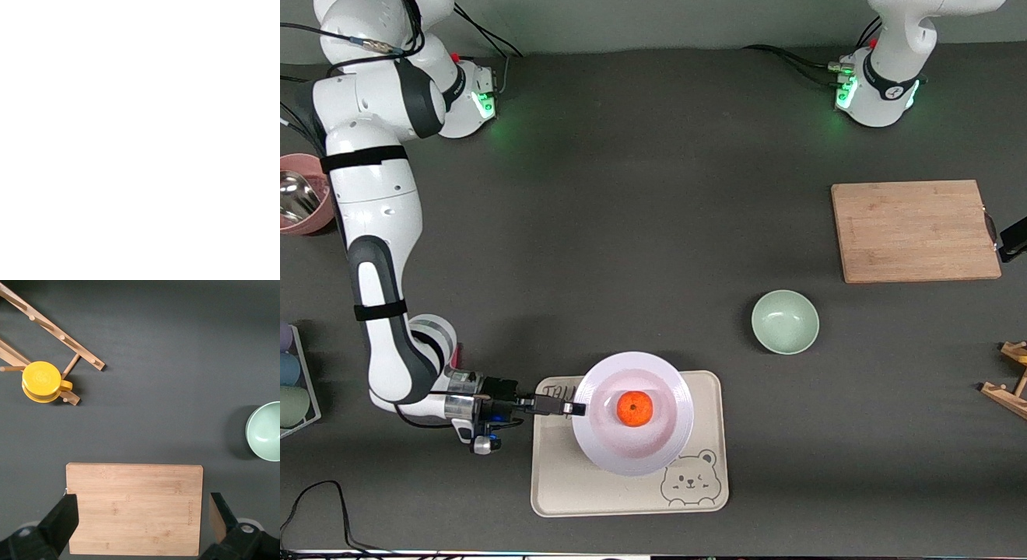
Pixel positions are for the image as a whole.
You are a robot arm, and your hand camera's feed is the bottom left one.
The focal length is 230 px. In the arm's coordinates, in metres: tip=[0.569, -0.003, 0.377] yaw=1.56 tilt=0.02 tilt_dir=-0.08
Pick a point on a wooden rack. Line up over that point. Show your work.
Wooden rack: pixel (41, 323)
Going straight down, the gripper lands at: (154, 431)
Error right in the image: about -0.206 m
Error up in the image: about 0.227 m
Image right, in the arm's axes = (cos(yaw), sin(yaw)) = (cos(1.56), sin(1.56)) = (0.011, 1.000)
Image up, in the arm's axes = (-sin(yaw), cos(yaw)) = (-1.000, 0.011)
Move = error right * image right + error up * image up = -0.206 * (0.011, 1.000) + 0.227 * (-1.000, 0.011) = (-0.229, -0.204) m
Target = tip + move = (0.569, -0.003) + (-0.229, -0.204) = (0.340, -0.207) m
Distance to move = sqrt((-0.229)^2 + (-0.204)^2) = 0.307 m
Already lined up (within 0.02 m)? 0.307 >= 0.02, so no
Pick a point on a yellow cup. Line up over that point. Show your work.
Yellow cup: pixel (43, 383)
Going straight down, the gripper lands at: (154, 431)
Error right in the image: about -0.207 m
Error up in the image: about 0.115 m
Image right, in the arm's axes = (cos(yaw), sin(yaw)) = (cos(1.56), sin(1.56)) = (0.011, 1.000)
Image up, in the arm's axes = (-sin(yaw), cos(yaw)) = (-1.000, 0.011)
Move = error right * image right + error up * image up = -0.207 * (0.011, 1.000) + 0.115 * (-1.000, 0.011) = (-0.117, -0.206) m
Target = tip + move = (0.569, -0.003) + (-0.117, -0.206) = (0.452, -0.209) m
Distance to move = sqrt((-0.117)^2 + (-0.206)^2) = 0.237 m
Already lined up (within 0.02 m)? 0.237 >= 0.02, so no
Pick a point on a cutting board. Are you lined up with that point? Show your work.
Cutting board: pixel (134, 507)
Going straight down, the gripper lands at: (154, 431)
Error right in the image: about -0.056 m
Error up in the image: about -0.188 m
Image right, in the arm's axes = (cos(yaw), sin(yaw)) = (cos(1.56), sin(1.56)) = (0.011, 1.000)
Image up, in the arm's axes = (-sin(yaw), cos(yaw)) = (-1.000, 0.011)
Move = error right * image right + error up * image up = -0.056 * (0.011, 1.000) + (-0.188) * (-1.000, 0.011) = (0.187, -0.058) m
Target = tip + move = (0.569, -0.003) + (0.187, -0.058) = (0.756, -0.061) m
Distance to move = sqrt(0.187^2 + (-0.058)^2) = 0.196 m
Lined up (within 0.02 m)? 0.196 >= 0.02, so no
